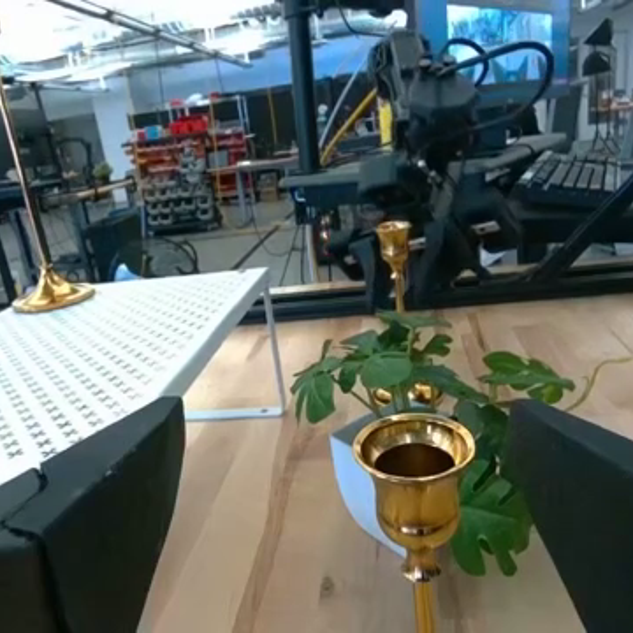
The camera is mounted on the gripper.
- Should you shift left or right to be lined up with the brass candle stick holder near (55, 292)?
= left
- Along the direction of approach, how far does the brass candle stick holder near (55, 292) lie ahead of the tips (cm)? Just the number.
= 34.1
